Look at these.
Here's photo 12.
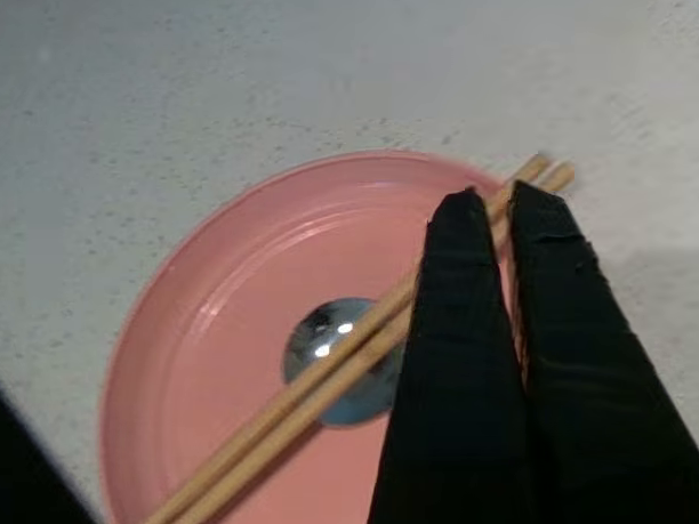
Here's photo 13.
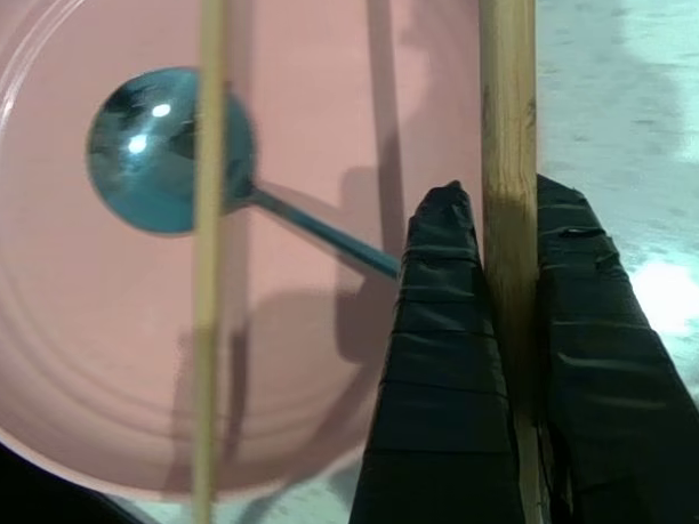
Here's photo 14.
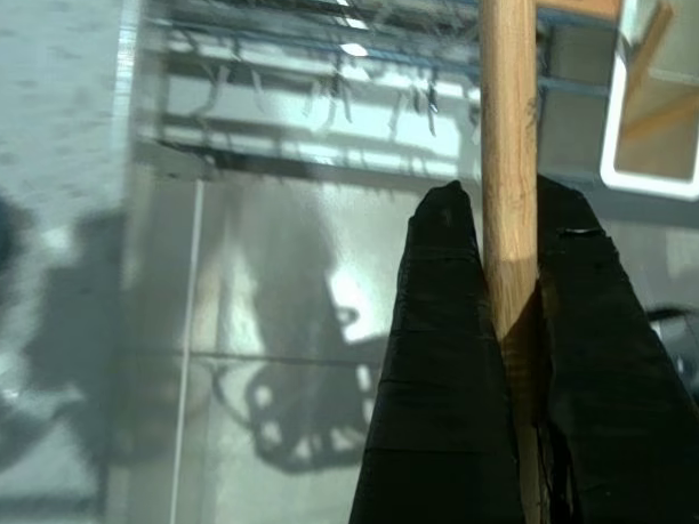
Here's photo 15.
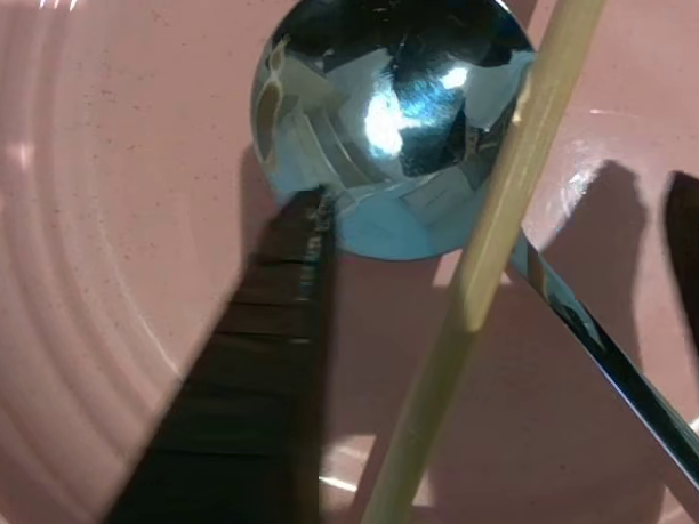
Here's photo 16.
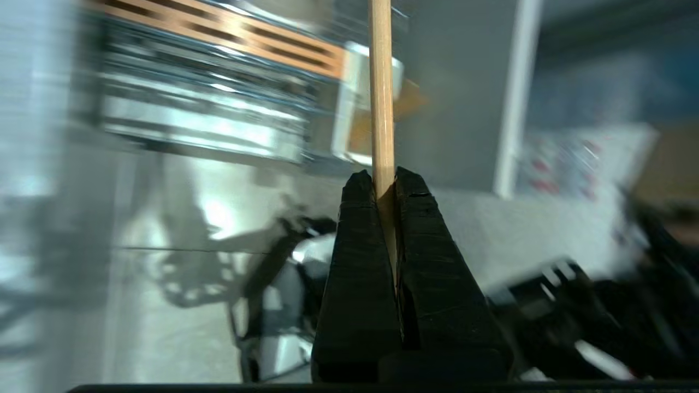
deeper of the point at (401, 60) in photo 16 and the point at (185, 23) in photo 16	the point at (401, 60) in photo 16
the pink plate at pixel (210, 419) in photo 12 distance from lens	12.4 inches
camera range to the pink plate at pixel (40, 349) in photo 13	9.6 inches
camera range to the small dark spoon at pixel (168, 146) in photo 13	8.6 inches
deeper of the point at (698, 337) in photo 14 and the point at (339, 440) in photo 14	the point at (339, 440) in photo 14
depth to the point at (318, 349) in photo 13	9.0 inches
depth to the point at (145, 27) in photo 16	16.6 inches
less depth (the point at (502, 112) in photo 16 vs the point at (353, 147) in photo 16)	the point at (502, 112) in photo 16
